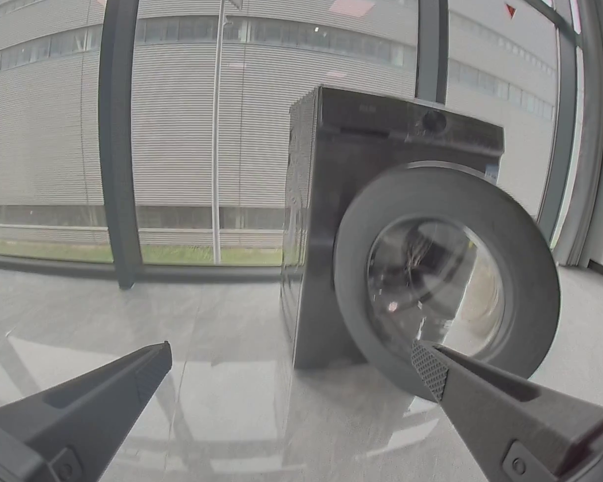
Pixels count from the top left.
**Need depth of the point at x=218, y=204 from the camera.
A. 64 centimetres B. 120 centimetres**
B

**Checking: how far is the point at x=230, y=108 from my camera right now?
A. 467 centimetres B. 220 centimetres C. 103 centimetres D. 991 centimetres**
C

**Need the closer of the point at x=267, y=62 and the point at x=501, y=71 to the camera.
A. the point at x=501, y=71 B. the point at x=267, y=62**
B

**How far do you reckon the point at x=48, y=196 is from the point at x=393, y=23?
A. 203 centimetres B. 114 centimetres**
A

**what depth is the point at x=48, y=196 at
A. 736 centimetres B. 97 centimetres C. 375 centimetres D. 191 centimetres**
B

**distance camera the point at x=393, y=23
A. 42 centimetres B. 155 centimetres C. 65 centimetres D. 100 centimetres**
D

